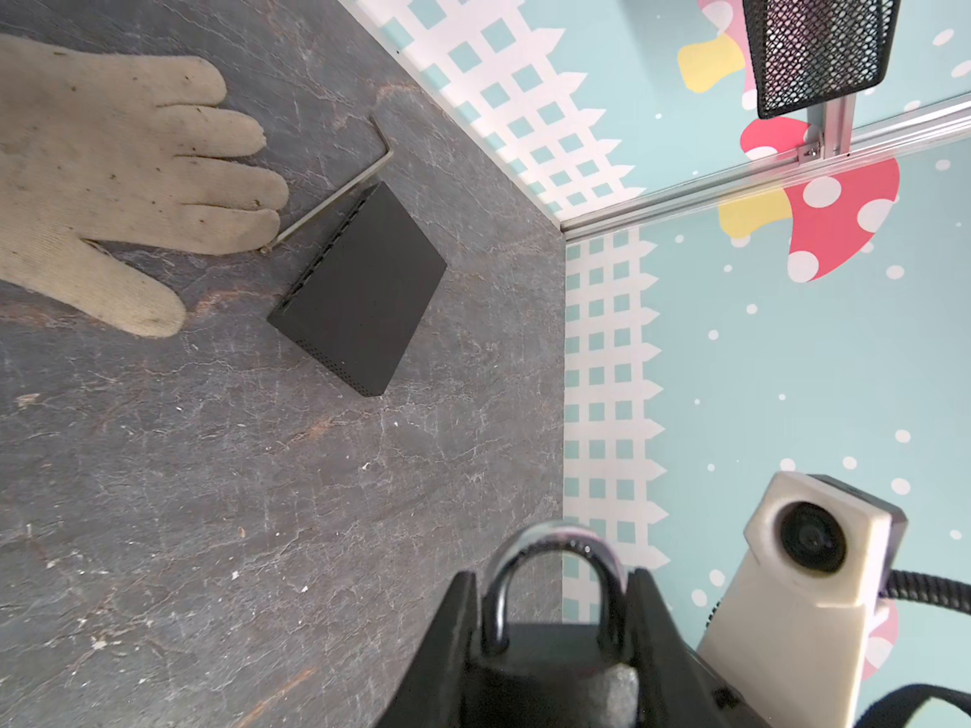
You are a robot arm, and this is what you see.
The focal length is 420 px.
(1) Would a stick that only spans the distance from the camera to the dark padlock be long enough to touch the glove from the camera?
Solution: No.
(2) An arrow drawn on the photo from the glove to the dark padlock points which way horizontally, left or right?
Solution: Right.
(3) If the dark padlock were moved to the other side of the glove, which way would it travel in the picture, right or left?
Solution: Left.
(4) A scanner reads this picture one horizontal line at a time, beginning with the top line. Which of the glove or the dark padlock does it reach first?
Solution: The glove.
